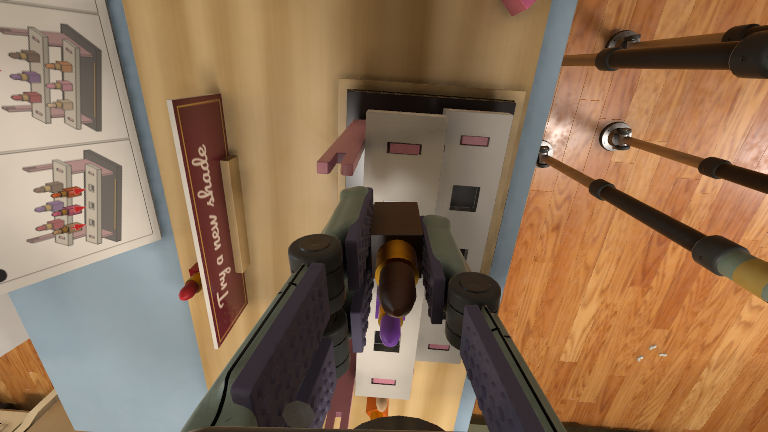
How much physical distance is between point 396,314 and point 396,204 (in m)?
0.063

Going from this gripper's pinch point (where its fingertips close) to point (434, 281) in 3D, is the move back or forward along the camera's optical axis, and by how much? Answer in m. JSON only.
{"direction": "back", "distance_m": 0.031}

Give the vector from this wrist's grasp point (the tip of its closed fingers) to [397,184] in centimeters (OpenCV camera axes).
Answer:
(0.4, -3.5, 7.8)

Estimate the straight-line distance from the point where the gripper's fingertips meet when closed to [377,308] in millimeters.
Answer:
98

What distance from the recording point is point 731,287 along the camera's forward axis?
1.352 m

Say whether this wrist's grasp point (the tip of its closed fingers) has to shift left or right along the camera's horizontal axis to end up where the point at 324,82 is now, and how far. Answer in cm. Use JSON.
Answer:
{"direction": "left", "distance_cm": 5.6}

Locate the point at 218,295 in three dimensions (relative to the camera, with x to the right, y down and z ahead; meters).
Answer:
(-0.157, 0.075, 0.314)

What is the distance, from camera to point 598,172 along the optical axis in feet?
3.881

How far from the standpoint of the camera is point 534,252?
4.343 feet

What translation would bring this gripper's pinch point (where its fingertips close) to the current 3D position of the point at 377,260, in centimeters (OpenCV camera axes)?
(-0.7, 0.1, -1.1)

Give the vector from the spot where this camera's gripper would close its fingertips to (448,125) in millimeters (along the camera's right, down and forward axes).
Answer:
(41, -80, 105)

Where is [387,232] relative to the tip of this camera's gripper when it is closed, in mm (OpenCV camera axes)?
(-3, -9, -5)

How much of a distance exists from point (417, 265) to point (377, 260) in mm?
15

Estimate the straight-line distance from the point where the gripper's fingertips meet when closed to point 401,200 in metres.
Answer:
0.087

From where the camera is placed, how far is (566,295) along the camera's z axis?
1.400m

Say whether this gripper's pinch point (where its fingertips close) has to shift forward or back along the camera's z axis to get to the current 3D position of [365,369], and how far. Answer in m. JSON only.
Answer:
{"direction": "forward", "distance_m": 0.145}

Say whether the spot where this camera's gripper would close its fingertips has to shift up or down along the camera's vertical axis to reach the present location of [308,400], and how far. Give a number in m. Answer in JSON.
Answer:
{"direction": "down", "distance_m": 0.029}

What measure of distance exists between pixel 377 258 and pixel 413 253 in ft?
0.044

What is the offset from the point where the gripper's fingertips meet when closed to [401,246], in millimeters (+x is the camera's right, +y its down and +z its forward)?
(2, -4, -10)

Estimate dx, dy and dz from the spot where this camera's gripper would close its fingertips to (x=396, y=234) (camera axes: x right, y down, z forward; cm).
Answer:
(0.0, -0.8, -0.7)
